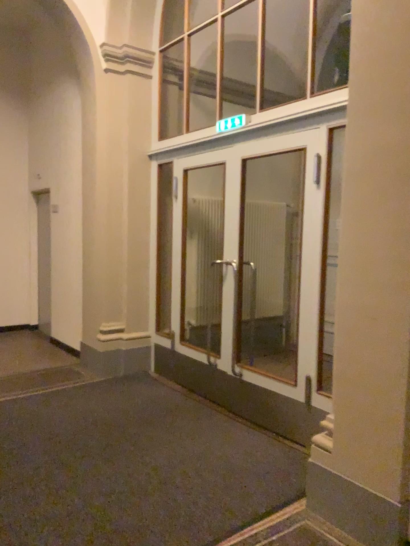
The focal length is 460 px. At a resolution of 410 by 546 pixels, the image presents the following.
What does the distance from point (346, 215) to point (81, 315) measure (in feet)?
11.1

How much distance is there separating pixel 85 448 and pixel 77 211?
2561mm

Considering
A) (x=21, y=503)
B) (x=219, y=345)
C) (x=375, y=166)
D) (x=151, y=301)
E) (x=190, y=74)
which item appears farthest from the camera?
(x=151, y=301)

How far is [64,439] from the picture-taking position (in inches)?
126

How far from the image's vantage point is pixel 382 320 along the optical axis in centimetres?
208

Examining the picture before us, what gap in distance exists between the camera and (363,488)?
7.15 feet

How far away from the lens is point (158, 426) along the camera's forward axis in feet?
11.3

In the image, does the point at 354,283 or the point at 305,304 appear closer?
the point at 354,283

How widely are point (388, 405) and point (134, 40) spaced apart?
4082 mm

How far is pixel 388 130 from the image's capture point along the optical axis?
2.03 m

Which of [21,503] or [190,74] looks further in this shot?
[190,74]

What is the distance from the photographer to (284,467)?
2895 millimetres

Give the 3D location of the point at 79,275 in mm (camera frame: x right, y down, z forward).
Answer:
(-1316, 86, 4816)

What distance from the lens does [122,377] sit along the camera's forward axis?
15.0 ft

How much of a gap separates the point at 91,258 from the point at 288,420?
2.58 m

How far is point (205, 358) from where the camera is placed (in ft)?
13.5

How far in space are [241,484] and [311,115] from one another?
7.83ft

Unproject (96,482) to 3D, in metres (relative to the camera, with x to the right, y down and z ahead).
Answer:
(-0.63, 1.25, 2.66)

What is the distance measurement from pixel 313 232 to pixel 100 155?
2.57 m

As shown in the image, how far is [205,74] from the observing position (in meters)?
4.02

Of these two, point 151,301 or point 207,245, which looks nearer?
point 207,245

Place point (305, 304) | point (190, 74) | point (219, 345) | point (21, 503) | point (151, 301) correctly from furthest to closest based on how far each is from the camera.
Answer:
point (151, 301) → point (190, 74) → point (219, 345) → point (305, 304) → point (21, 503)

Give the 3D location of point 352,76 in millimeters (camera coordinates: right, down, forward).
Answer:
(707, -909, 2186)
